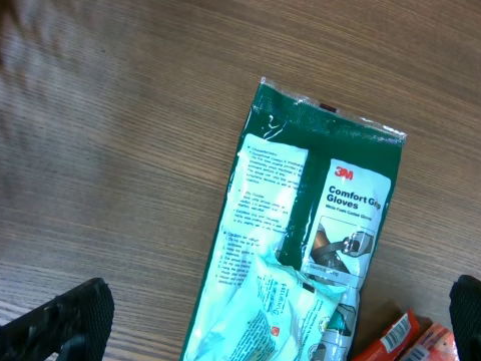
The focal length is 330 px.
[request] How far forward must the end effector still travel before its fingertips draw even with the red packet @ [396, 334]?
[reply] About 108 mm
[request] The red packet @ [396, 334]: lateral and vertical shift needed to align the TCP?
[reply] Right by 91 mm, then down by 152 mm
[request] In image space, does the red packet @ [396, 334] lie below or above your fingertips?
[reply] Below
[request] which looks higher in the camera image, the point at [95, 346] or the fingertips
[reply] The fingertips
